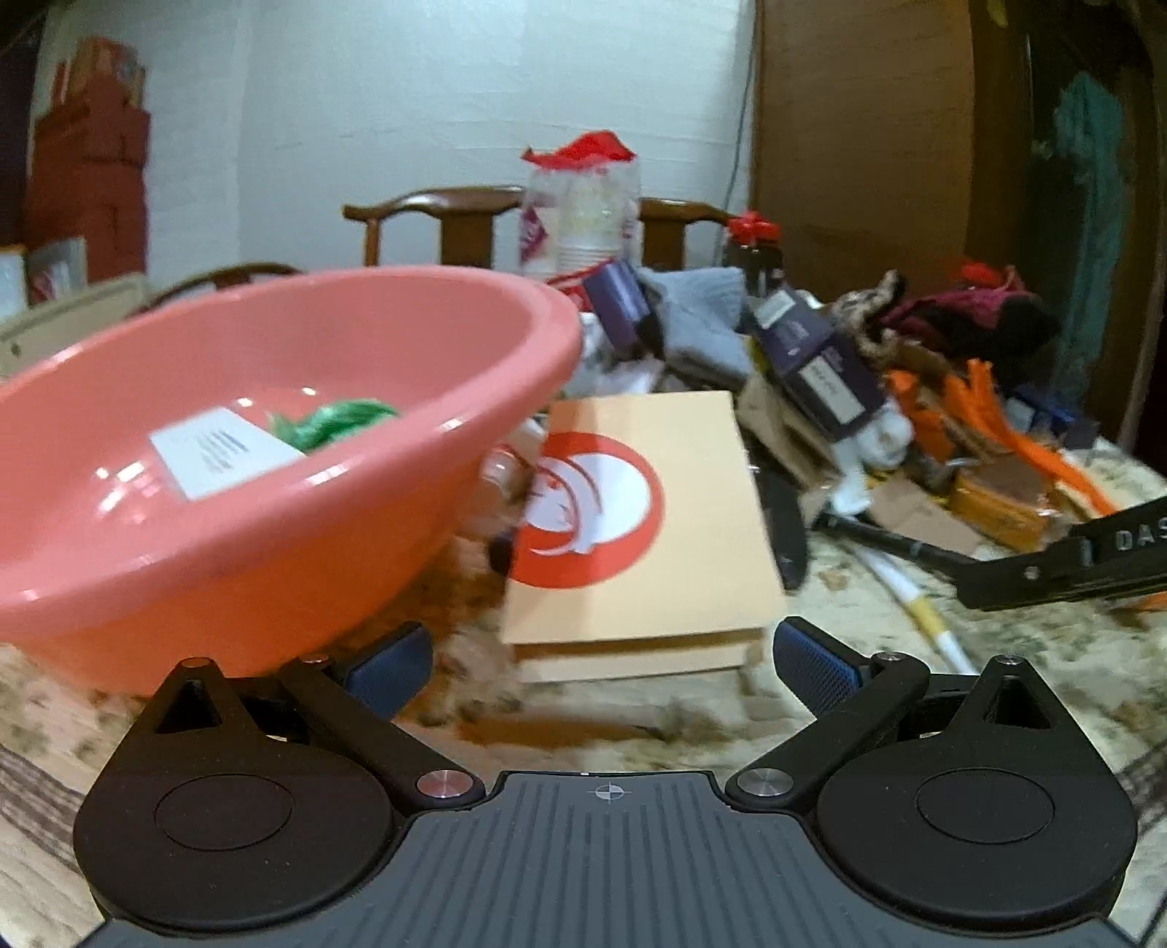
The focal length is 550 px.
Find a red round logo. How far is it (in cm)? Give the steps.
Position in the image: (593, 515)
Edges: (529, 499), (655, 537)
Apparent size = √((655 - 529)² + (537 - 499)²) = 132 px
Actual size ≈ 4.6 cm
Depth = focal length · actual size / apparent size = 550 · 4.6 / 132 = 19.2 cm
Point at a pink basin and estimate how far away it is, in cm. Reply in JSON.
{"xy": [139, 577], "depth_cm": 6.9}
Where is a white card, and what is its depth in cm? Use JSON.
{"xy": [212, 452], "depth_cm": 16.2}
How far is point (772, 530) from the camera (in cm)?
24.8
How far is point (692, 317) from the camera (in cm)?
30.6
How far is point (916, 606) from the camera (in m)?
0.213
